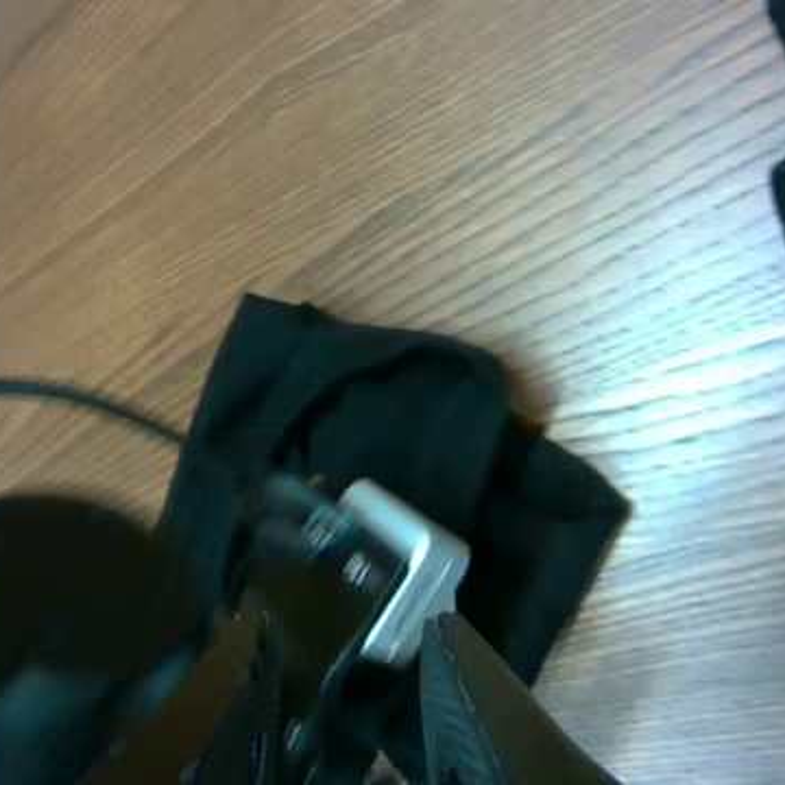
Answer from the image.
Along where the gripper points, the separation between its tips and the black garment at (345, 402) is 21.1 centimetres.
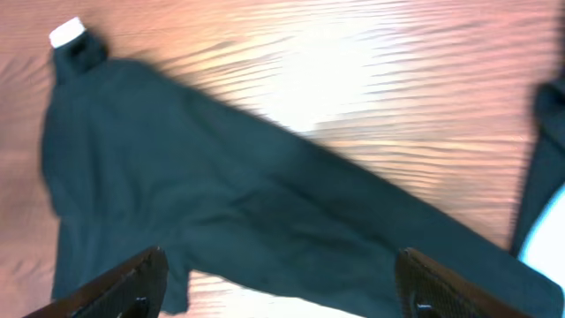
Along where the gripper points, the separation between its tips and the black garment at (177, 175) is 24.5 centimetres.
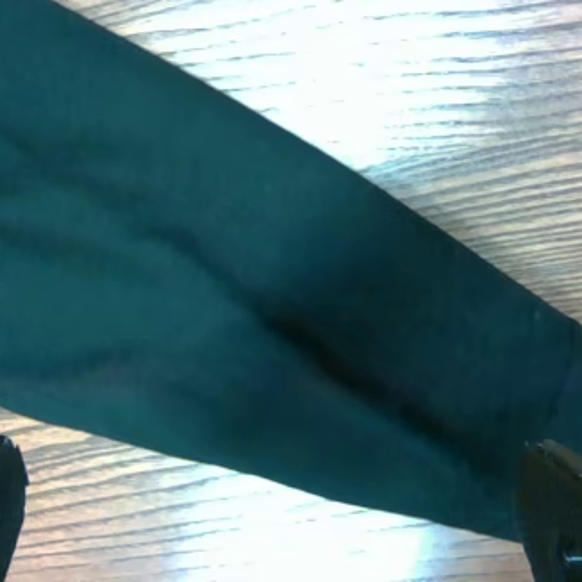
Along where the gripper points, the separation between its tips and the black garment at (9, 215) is 17.7 centimetres.
